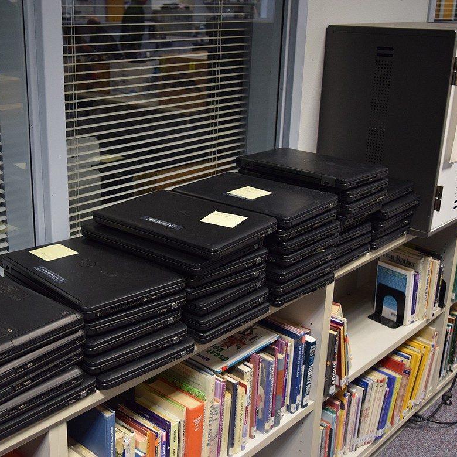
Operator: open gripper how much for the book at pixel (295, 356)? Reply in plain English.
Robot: The breadth of the book at pixel (295, 356) is about 0.03 m.
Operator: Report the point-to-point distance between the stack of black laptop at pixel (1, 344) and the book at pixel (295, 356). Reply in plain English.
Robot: As the crow flies, the stack of black laptop at pixel (1, 344) to the book at pixel (295, 356) is 0.80 m.
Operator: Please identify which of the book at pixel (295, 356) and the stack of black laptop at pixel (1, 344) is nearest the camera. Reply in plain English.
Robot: The book at pixel (295, 356) and the stack of black laptop at pixel (1, 344) differ in depth, and the closer of them is the stack of black laptop.
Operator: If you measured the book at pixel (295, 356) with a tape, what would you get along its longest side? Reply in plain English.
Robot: The span of the book at pixel (295, 356) along its longest direction is 0.19 m.
